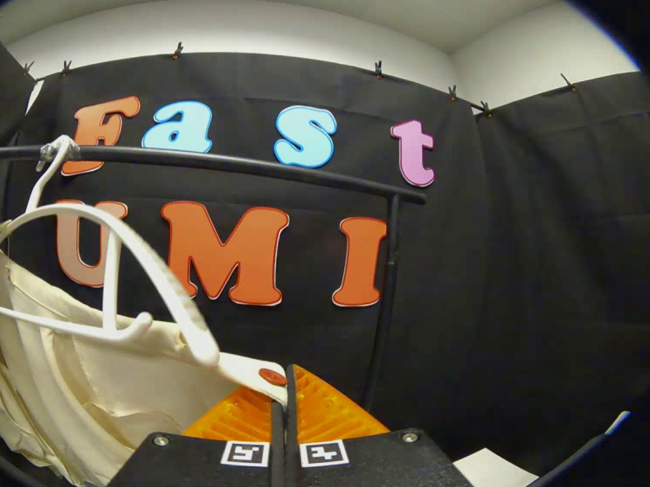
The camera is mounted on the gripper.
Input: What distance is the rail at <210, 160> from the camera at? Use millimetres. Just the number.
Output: 245
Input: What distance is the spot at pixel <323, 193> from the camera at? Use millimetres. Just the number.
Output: 830
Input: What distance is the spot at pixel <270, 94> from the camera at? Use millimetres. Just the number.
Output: 780
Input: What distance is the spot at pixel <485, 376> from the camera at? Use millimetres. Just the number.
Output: 851
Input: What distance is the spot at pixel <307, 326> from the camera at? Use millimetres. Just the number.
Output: 829
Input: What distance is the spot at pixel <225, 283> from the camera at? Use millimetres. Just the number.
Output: 785
